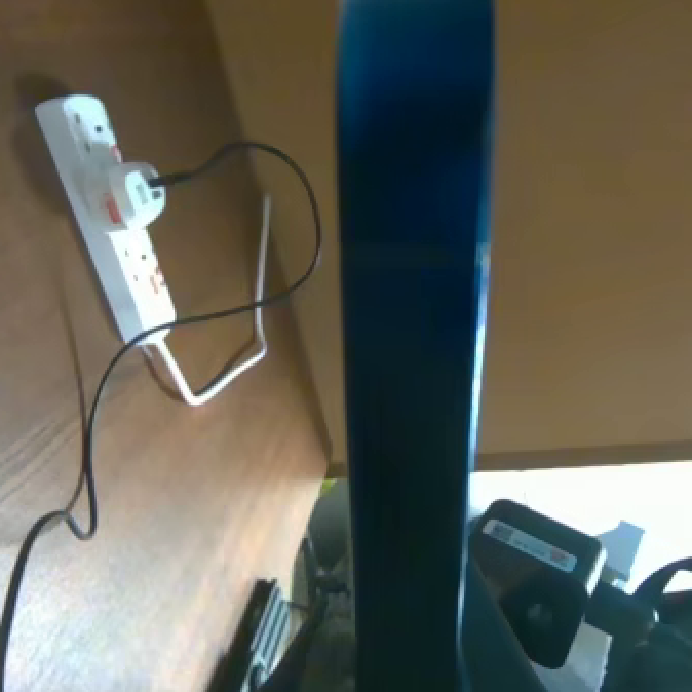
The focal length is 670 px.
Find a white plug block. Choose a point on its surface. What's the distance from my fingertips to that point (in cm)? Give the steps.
Where the fingertips would meet: at (415, 586), depth ≈ 9.5 cm
White plug block: at (118, 204), depth ≈ 51.1 cm
Forward = object depth − fingertip depth = 51.1 − 9.5 = 41.6 cm
Right of the fingertips ≈ -23.3 cm
Down from the fingertips ≈ -14.6 cm
Straight-line distance = √(forward² + right² + down²) = √(41.6² + (-23.3)² + (-14.6)²) = 49.9 cm
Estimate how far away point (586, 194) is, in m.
0.862
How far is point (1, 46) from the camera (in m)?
0.476
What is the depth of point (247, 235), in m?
0.874
